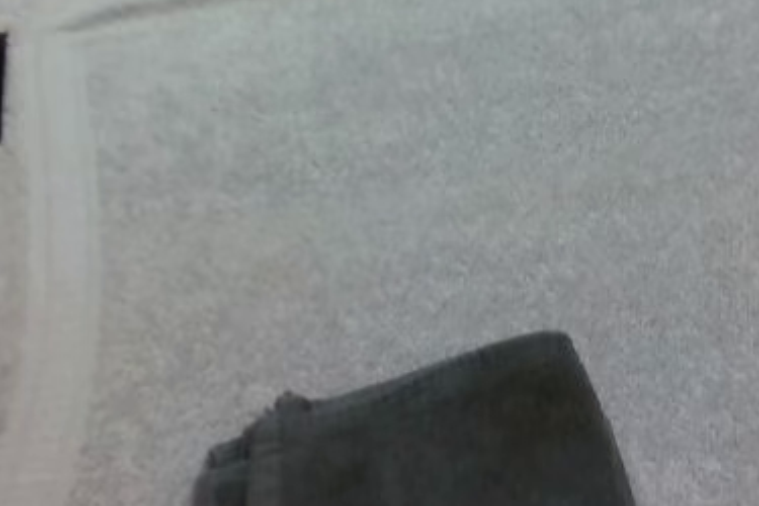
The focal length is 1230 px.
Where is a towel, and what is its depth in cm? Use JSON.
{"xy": [440, 476], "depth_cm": 40.2}
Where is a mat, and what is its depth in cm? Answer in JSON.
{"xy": [51, 266], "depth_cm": 46.6}
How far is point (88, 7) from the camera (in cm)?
51.2
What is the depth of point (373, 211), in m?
0.47
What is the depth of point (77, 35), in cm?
50.8
